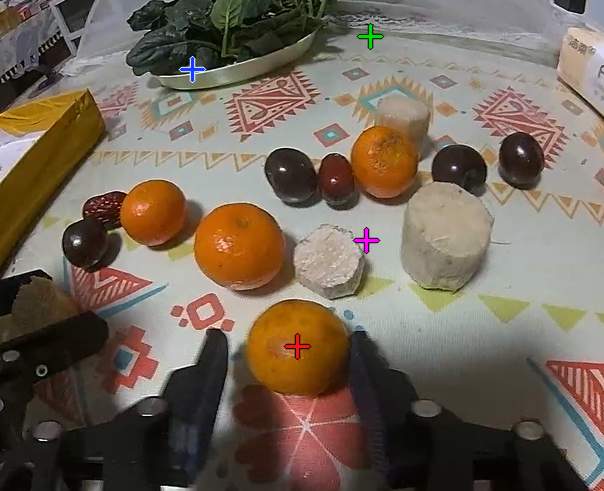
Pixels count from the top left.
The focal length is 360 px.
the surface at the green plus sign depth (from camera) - 31.5 cm
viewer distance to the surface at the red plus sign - 10.5 cm
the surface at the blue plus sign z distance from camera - 27.0 cm
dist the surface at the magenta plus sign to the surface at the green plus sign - 26.4 cm
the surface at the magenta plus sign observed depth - 16.1 cm
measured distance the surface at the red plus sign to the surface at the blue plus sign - 26.1 cm
